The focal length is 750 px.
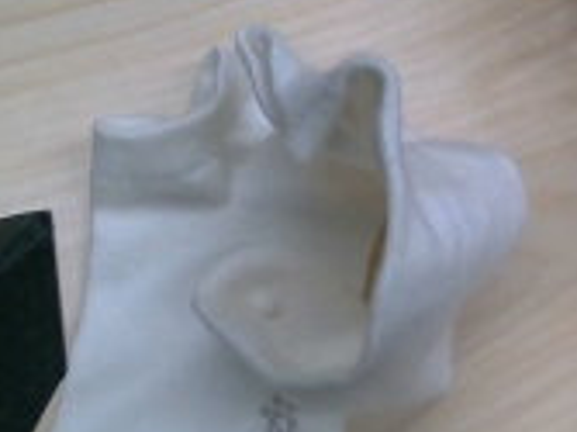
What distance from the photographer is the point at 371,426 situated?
20.7cm

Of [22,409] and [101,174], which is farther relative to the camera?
[101,174]

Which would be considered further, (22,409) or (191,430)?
(191,430)

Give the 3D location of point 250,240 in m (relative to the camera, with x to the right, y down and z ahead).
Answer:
(-0.011, 0.007, 0.223)

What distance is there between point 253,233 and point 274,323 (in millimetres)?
28

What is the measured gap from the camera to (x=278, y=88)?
19.3cm

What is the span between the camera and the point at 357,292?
220 mm

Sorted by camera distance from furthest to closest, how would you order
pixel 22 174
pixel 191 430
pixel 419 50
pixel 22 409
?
pixel 419 50
pixel 22 174
pixel 191 430
pixel 22 409

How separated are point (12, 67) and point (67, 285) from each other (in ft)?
0.238

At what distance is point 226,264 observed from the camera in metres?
0.220

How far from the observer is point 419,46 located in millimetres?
249

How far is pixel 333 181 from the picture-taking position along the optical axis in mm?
226

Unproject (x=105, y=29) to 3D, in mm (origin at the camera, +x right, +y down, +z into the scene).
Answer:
(-58, -59, 244)

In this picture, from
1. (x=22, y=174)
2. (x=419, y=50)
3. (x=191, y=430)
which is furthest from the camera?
(x=419, y=50)

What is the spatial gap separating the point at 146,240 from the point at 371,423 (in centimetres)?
8.3

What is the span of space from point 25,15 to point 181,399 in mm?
132

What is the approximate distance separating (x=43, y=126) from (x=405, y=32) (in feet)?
0.392

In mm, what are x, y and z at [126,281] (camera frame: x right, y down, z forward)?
(-47, 19, 217)

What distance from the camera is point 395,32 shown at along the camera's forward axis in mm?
250

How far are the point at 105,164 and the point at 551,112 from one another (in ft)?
0.463

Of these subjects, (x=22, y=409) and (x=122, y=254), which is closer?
(x=22, y=409)

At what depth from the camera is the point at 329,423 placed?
20.5 centimetres

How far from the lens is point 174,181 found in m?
0.218
